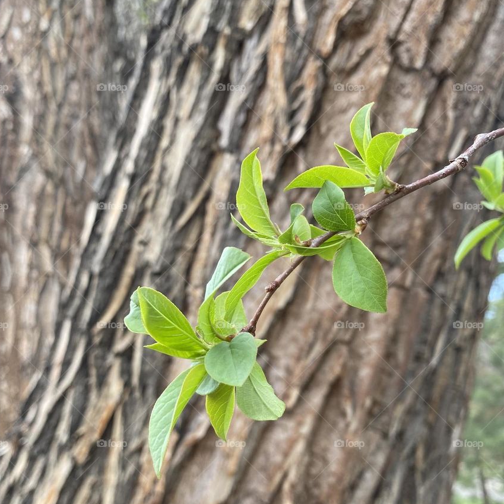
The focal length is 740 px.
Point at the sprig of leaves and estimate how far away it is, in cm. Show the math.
Pixel: (360, 162)
Endpoints: (287, 189), (414, 129)
Size in the image = sqrt((414 - 287)**2 + (189 - 129)**2) = 140 px
Physical size ~ 5.7 cm
Distance from the camera = focal length * physical size / size in the image = 740 * 5.7 / 140 = 30.1 cm
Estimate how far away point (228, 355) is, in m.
0.271
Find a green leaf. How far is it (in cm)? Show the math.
Pixel: (170, 412)
Endpoints: (154, 468), (197, 364)
Size in the image = sqrt((197 - 154)**2 + (468 - 364)**2) = 113 px
Physical size ~ 4.2 cm
Distance from the camera = focal length * physical size / size in the image = 740 * 4.2 / 113 = 27.5 cm
